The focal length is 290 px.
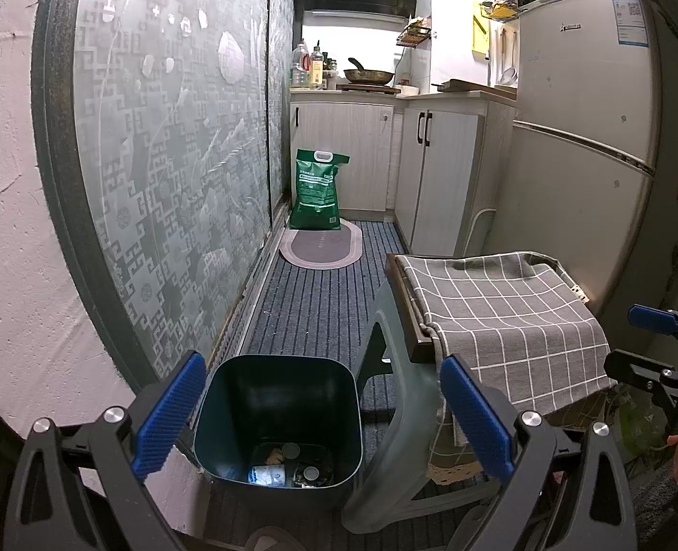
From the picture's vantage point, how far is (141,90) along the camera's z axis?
0.27 meters

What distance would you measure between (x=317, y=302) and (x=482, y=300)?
2.442ft

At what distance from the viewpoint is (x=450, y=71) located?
1.19 metres

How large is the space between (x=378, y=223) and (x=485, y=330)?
1.45 meters

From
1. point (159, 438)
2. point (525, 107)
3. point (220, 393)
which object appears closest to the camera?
point (159, 438)

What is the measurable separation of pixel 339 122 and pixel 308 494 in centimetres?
151.9

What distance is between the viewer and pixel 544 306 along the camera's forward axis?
0.33 m

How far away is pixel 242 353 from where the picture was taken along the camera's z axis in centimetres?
78.5

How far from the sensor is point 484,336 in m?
0.26

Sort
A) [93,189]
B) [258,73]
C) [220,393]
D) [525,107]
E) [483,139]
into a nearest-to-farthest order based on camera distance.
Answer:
[93,189] < [220,393] < [525,107] < [483,139] < [258,73]

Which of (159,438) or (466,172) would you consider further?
(466,172)

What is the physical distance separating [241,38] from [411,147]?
2.939 ft

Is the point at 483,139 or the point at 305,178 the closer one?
the point at 483,139

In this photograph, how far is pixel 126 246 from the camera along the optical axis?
0.31m

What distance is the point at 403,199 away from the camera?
4.659 ft

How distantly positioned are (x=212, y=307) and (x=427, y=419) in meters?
0.53

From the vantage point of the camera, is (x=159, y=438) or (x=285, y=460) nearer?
(x=159, y=438)

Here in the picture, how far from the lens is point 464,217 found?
730 millimetres

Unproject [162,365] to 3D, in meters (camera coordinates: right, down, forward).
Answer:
(-0.284, 0.147, 0.399)

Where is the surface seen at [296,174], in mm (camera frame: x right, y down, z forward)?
(-214, -518, 1441)

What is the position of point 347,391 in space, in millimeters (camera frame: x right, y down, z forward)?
(16, 188, 451)

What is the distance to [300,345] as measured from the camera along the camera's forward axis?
862mm

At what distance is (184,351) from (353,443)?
1.122 feet
